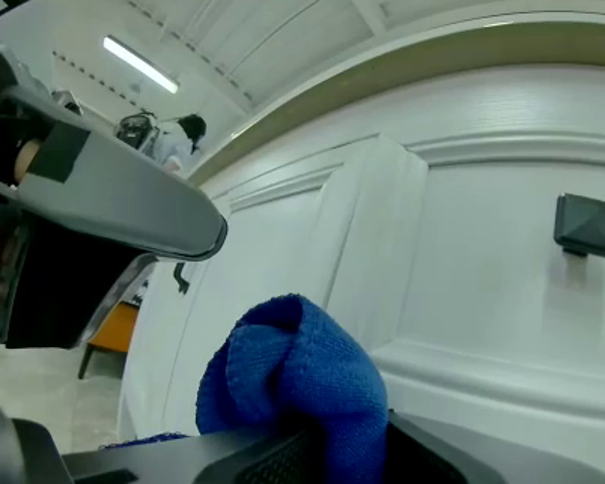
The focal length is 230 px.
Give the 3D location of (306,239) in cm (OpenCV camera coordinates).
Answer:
(0.3, -0.2, 20.1)

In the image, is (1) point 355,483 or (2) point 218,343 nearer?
(1) point 355,483

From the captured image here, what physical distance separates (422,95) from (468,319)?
221mm

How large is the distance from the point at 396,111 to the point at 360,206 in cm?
12.1

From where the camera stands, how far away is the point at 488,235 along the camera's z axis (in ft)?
0.32

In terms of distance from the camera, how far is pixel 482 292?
0.09 m

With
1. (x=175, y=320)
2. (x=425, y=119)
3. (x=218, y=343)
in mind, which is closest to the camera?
(x=425, y=119)

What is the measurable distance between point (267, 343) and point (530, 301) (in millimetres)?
120

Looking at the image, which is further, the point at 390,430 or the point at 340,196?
the point at 340,196

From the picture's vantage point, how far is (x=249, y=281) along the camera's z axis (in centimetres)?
23.7

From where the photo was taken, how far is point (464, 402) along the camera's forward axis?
0.06 m

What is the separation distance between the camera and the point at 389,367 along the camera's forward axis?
97mm

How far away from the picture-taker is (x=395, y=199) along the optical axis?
149 mm

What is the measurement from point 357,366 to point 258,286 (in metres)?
0.16

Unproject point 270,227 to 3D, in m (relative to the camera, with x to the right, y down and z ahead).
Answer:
(-0.036, -0.016, 0.260)

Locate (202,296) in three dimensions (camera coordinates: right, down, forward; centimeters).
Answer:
(-13.9, 7.0, 30.6)

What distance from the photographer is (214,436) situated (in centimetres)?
5.8

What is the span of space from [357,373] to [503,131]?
17.3cm

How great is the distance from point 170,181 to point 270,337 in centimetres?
7.1

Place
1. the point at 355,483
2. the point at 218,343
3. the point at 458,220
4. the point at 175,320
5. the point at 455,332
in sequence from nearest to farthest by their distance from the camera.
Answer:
the point at 355,483 → the point at 455,332 → the point at 458,220 → the point at 218,343 → the point at 175,320

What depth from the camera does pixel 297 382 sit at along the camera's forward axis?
6.8cm

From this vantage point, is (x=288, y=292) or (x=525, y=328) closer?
(x=525, y=328)

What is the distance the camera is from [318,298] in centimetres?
15.4
